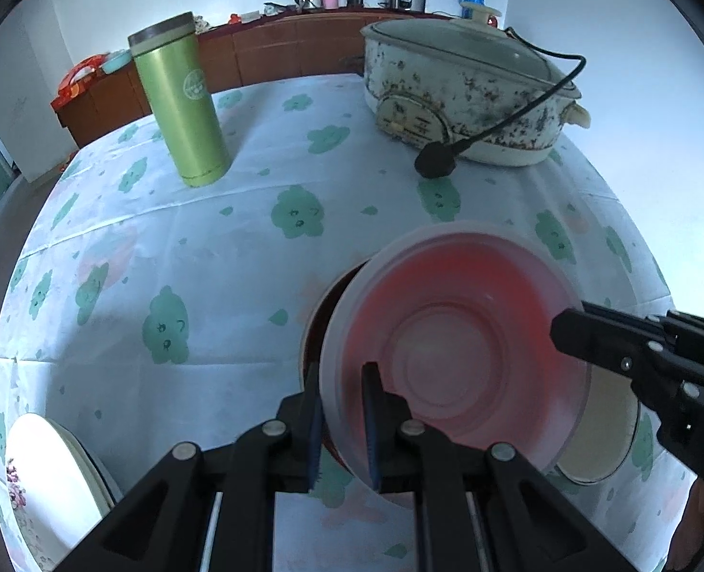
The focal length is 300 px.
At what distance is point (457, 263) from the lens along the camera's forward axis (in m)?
0.12

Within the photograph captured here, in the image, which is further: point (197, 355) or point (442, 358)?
point (197, 355)

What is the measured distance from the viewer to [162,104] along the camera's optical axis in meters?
0.18

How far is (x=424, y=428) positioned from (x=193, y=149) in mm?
298

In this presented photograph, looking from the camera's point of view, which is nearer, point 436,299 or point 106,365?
point 436,299

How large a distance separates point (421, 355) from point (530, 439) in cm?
7.1

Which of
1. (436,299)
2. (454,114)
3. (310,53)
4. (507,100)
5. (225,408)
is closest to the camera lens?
(436,299)

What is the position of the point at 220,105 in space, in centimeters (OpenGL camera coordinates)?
(-21.0, 29.6, -37.6)

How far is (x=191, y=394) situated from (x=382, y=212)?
209 mm

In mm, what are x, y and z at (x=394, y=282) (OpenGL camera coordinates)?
(18, 1, -121)

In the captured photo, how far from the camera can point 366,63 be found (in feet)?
0.92

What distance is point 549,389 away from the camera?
109mm

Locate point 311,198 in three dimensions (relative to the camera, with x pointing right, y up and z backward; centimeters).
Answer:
(-3.6, 7.9, -25.7)

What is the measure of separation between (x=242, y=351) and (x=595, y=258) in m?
0.35

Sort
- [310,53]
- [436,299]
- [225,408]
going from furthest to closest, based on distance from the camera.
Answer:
1. [310,53]
2. [225,408]
3. [436,299]

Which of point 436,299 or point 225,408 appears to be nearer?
point 436,299

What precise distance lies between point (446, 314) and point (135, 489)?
0.469 ft

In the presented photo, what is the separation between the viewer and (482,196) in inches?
10.46

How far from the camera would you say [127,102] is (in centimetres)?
133.5

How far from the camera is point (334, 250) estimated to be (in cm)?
22.7

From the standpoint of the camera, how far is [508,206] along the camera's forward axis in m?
0.26

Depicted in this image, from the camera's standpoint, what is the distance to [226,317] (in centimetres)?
19.8
